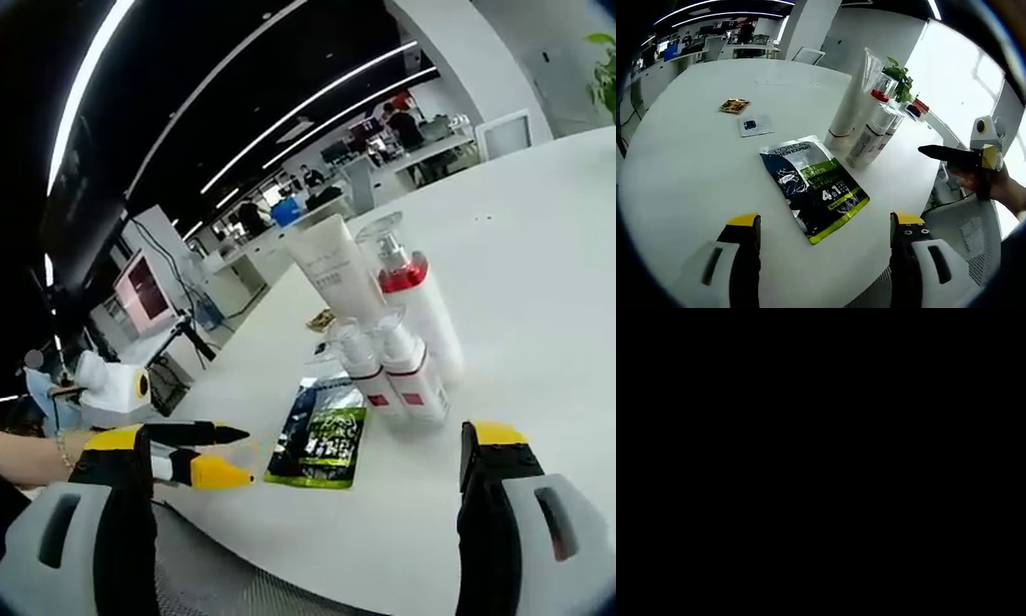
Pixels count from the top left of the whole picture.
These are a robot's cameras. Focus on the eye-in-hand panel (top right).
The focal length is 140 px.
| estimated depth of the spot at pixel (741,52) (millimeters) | 1986 |
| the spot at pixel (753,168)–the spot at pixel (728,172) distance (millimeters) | 39 |
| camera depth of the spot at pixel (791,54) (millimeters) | 2124 |
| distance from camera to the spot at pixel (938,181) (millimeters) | 1122 |
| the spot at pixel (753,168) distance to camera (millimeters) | 175 |
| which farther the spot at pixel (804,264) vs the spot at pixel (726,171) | spot at pixel (726,171) |
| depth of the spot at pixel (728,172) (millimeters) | 154 |
